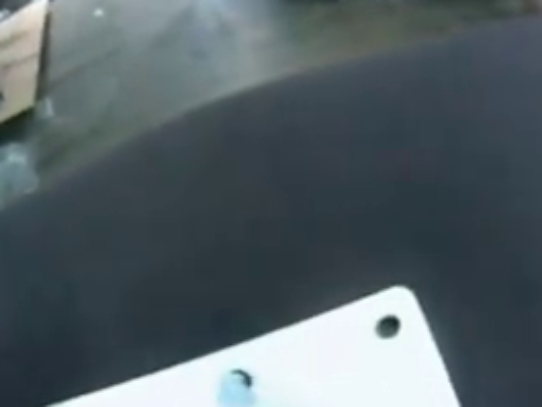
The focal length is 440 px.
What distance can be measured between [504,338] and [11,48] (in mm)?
2264

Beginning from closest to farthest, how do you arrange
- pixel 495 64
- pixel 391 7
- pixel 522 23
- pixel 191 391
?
pixel 191 391
pixel 495 64
pixel 522 23
pixel 391 7

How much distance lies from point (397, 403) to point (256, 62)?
1387 mm

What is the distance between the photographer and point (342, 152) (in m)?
0.278

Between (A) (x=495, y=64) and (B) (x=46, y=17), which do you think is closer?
(A) (x=495, y=64)

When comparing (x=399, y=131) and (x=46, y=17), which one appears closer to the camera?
(x=399, y=131)

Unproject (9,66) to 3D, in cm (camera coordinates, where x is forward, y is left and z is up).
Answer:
(165.2, 115.4, 69.1)

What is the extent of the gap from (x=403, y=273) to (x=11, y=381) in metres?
0.259

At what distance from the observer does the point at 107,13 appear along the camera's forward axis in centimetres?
188.3

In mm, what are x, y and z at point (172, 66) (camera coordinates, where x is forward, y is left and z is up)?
(1523, 350, 518)

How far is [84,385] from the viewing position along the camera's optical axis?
0.224 meters

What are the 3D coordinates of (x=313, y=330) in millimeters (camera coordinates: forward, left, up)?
(212, -22, -64)

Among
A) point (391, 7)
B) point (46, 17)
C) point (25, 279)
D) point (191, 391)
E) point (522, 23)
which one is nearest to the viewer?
point (191, 391)

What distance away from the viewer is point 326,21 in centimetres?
149.2

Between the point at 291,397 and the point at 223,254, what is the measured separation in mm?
94

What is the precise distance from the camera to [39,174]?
4.553ft

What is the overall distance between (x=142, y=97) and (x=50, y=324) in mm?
1338

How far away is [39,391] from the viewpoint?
0.227 meters

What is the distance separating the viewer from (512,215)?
0.235m

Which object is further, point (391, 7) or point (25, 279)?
point (391, 7)

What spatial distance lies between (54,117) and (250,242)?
157.1cm

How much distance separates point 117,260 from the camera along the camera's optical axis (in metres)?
0.265

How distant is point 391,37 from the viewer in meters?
1.391
